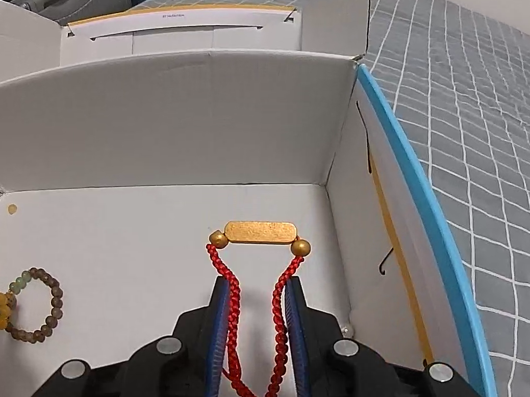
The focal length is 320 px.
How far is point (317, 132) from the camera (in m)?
0.22
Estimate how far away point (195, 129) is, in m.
0.21
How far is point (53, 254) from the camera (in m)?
0.21
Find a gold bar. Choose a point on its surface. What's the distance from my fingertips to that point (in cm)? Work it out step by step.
Where the fingertips would meet: pixel (263, 296), depth ≈ 12.9 cm
Gold bar: pixel (240, 231), depth ≈ 12.7 cm
Forward = object depth - fingertip depth = 12.7 - 12.9 = -0.2 cm
Right of the fingertips ≈ -1.0 cm
Down from the fingertips ≈ -2.8 cm
Distance = √(forward² + right² + down²) = √((-0.2)² + (-1.0)² + (-2.8)²) = 3.0 cm
